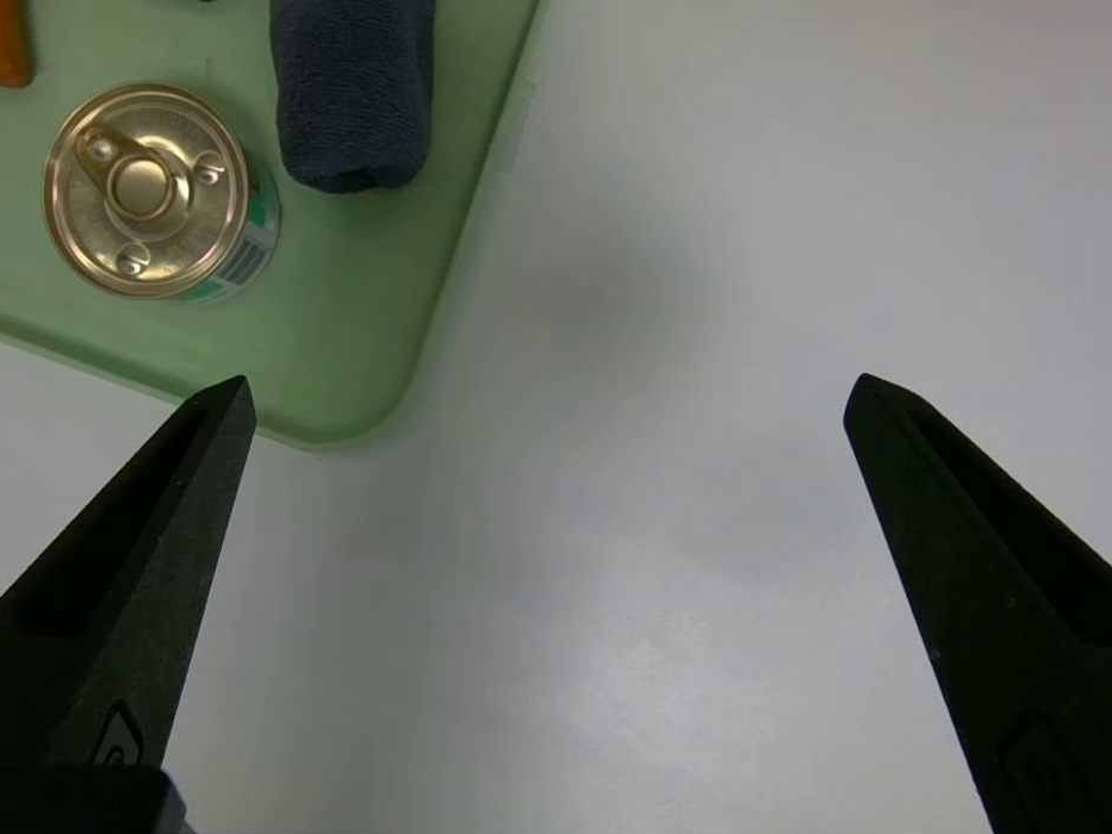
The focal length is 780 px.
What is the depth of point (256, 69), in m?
0.266
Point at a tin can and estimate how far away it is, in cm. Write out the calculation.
Pixel: (159, 192)
Endpoints: (155, 298), (169, 88)
Apparent span = sqrt((169 - 155)^2 + (298 - 88)^2) = 210 px
Actual span: about 6.4 cm
Depth = focal length * actual span / apparent span = 780 * 6.4 / 210 = 23.8 cm
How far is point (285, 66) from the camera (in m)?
0.219
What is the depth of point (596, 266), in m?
0.261
